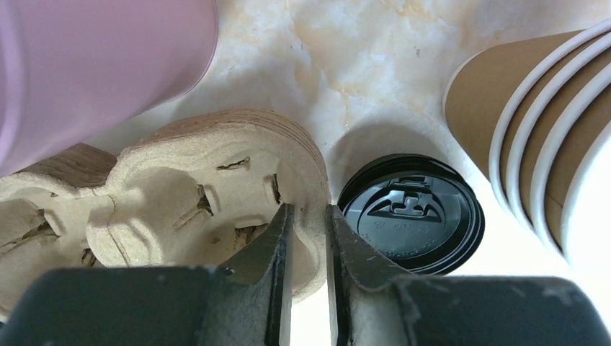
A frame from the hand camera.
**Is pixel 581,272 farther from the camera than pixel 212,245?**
No

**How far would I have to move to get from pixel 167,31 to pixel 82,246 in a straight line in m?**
0.145 m

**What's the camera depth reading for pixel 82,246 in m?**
0.190 m

